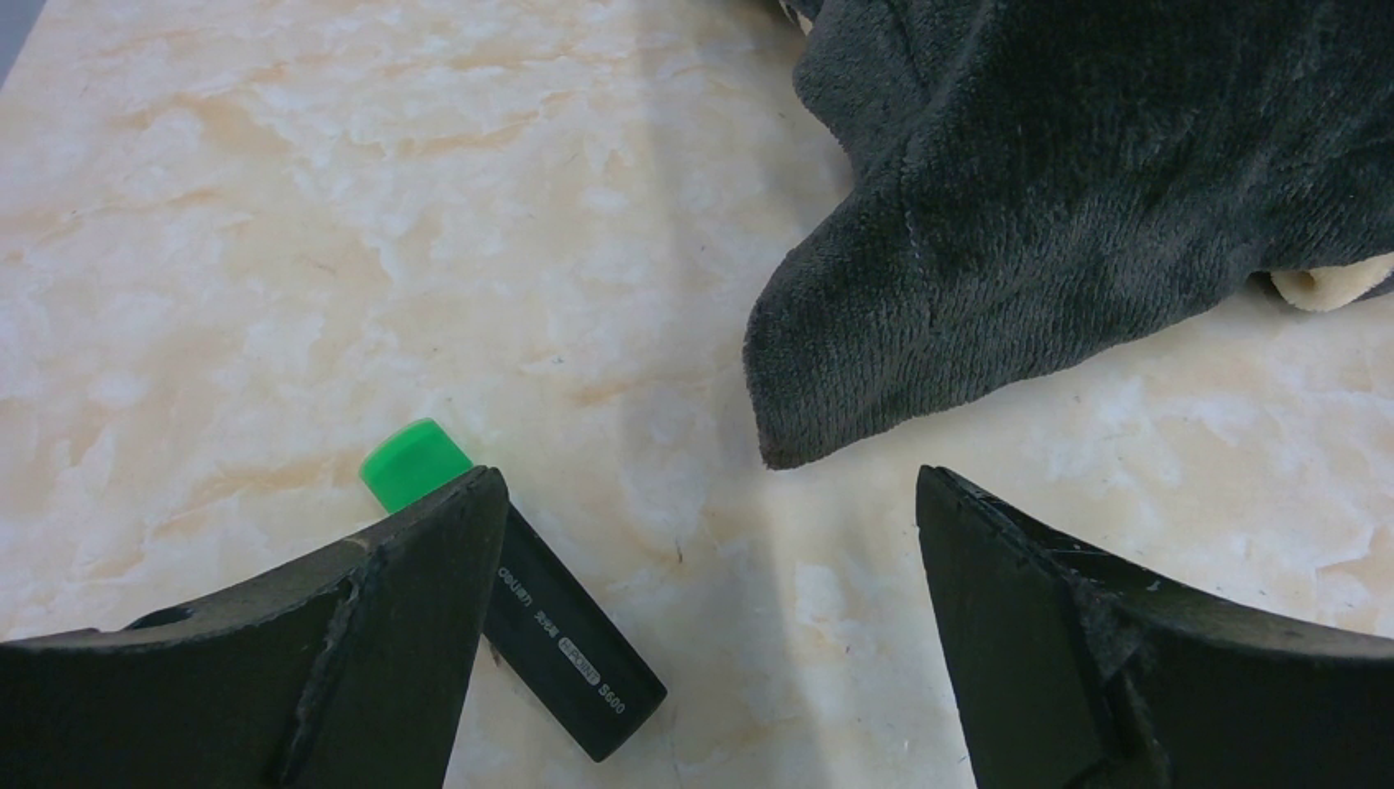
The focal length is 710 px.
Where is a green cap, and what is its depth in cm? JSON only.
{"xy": [418, 459], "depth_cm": 20.1}
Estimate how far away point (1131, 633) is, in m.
0.07
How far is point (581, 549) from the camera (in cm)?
20.5
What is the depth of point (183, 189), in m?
0.27
